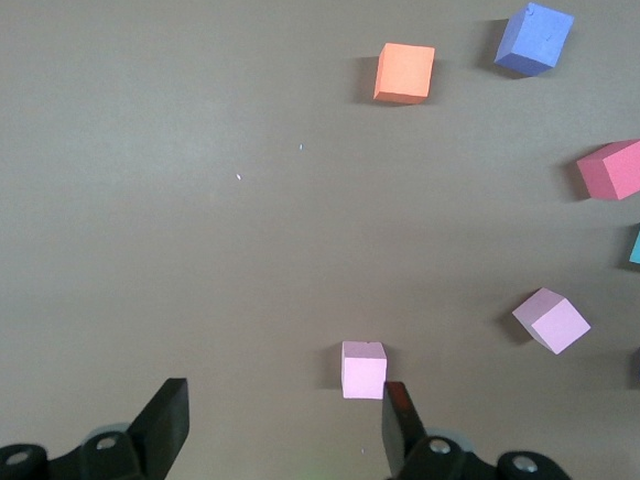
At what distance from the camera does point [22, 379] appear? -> 26.2 inches.
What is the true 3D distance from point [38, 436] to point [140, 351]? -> 9.3 inches.
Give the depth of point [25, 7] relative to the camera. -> 23.0 inches.
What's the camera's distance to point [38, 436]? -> 26.8 inches.
